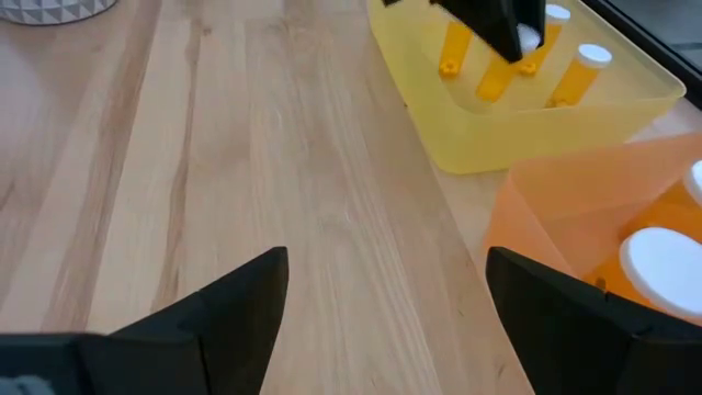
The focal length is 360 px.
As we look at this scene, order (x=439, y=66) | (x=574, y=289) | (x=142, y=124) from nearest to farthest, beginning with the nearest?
(x=574, y=289) < (x=142, y=124) < (x=439, y=66)

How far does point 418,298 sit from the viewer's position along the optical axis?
0.219 metres

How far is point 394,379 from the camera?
0.191 metres

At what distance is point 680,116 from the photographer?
34.6cm

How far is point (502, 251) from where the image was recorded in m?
0.100

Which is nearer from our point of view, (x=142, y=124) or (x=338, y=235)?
(x=338, y=235)

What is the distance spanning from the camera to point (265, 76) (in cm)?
34.2

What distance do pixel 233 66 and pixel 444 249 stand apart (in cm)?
26.7

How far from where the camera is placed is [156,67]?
34.0 cm

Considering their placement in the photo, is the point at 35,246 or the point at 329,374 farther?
the point at 35,246

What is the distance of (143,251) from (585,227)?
30.5 centimetres

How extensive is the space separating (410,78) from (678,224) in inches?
8.36

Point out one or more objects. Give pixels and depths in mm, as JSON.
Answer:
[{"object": "table", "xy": [252, 165], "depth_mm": 275}]

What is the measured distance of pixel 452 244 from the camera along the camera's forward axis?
24.4 centimetres

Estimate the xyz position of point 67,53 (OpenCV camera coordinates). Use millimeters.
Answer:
(-278, -143, 344)

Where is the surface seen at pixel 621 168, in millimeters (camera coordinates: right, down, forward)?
(179, -21, 235)

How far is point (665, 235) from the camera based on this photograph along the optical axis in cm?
17.7

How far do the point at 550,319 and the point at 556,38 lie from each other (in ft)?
1.297
